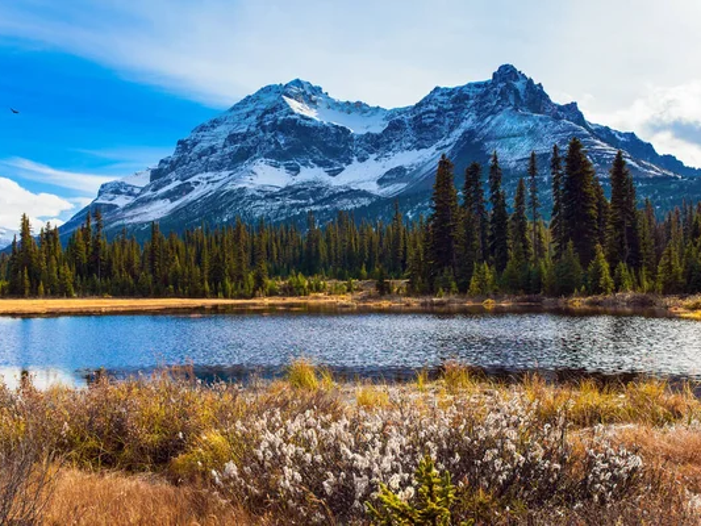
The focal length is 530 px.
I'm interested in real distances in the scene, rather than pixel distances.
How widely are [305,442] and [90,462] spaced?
4198mm

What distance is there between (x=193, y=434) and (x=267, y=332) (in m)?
31.3

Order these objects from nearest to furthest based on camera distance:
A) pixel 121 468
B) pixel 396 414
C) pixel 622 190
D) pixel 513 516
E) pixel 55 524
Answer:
pixel 513 516
pixel 55 524
pixel 396 414
pixel 121 468
pixel 622 190

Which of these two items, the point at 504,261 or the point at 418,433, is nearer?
the point at 418,433

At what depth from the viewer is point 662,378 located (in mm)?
18729

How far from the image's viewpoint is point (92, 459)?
27.1 feet

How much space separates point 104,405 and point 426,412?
5543mm

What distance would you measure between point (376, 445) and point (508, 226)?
69.2 meters

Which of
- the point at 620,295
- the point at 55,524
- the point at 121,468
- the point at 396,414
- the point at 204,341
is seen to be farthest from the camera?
the point at 620,295

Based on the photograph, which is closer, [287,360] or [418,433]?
[418,433]

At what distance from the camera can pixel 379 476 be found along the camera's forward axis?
446cm

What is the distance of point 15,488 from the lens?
4.40 metres

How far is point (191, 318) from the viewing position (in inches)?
2124

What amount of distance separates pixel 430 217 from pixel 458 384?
61925 mm

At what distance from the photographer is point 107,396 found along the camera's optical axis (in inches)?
359

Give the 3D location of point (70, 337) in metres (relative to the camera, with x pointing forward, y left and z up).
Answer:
(38.32, 20.48, -5.44)

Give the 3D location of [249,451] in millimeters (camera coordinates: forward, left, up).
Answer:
(5805, 1117, -2082)

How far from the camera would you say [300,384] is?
14.5 m

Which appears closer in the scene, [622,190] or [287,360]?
[287,360]

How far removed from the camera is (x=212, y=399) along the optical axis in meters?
9.31

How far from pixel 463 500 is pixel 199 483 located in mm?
3330

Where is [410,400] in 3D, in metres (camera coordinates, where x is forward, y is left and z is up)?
(8.90, -1.02, -2.31)

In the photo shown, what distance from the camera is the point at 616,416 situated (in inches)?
409
